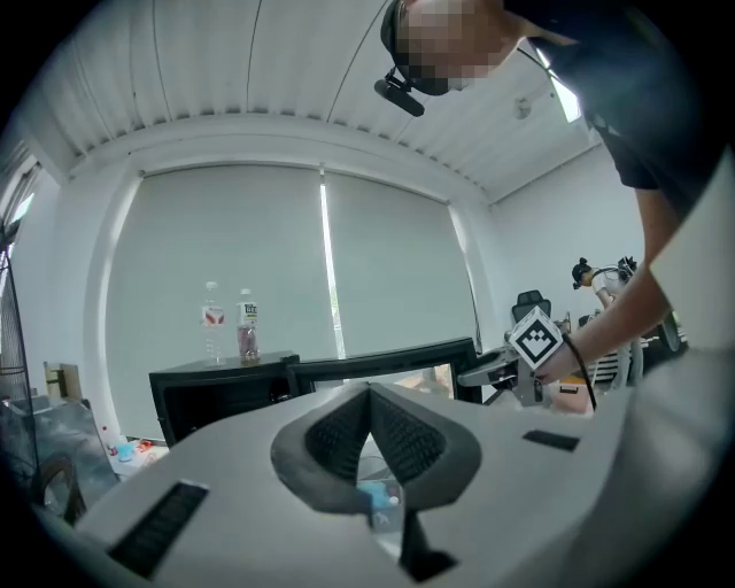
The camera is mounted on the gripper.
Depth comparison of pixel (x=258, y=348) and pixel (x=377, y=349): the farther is pixel (x=377, y=349).
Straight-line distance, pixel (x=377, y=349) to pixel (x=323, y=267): 0.74 m.
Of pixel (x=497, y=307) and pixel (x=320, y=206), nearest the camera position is pixel (x=320, y=206).
